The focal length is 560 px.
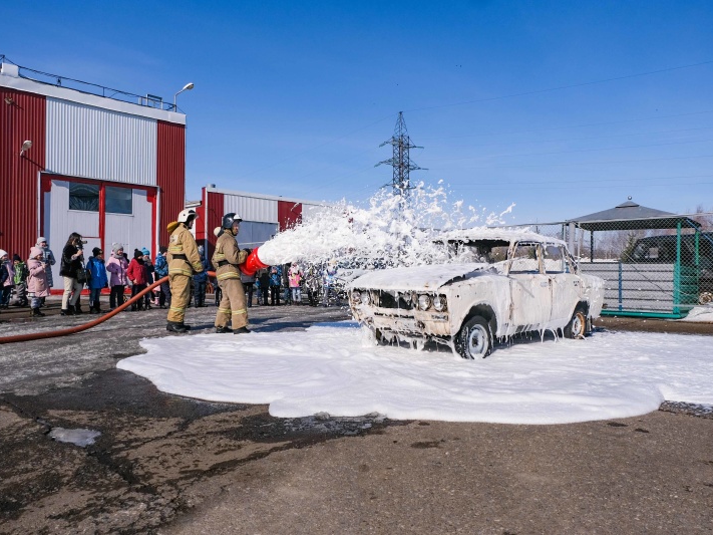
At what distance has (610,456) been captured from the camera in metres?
3.63

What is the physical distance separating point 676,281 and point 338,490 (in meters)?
12.6

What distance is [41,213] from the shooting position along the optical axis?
2039cm

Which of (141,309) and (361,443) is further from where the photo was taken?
(141,309)

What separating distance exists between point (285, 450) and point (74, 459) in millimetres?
1317

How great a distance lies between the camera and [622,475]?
3.32 meters

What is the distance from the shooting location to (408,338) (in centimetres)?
713

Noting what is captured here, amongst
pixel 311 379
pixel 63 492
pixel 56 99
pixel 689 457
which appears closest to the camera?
pixel 63 492

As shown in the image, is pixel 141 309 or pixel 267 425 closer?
pixel 267 425

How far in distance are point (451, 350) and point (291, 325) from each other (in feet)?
14.4

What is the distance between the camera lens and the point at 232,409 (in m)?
4.74

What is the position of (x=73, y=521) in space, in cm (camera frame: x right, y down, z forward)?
(-135, 121, 264)

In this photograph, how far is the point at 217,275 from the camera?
30.1 ft

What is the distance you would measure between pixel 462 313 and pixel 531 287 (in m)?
1.75

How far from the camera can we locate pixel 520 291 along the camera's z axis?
759 centimetres

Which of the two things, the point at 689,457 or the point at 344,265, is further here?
the point at 344,265

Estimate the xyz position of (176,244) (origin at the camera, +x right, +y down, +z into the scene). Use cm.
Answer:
(-297, -38, 918)

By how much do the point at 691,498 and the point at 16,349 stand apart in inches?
321

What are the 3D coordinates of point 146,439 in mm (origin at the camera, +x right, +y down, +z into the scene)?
(-1477, 1209, 3912)

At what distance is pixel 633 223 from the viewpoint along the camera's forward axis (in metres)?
14.3

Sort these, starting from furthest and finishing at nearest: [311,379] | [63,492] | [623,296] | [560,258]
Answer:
[623,296], [560,258], [311,379], [63,492]

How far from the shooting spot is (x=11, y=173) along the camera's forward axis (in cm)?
1965

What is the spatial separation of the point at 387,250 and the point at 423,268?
176cm
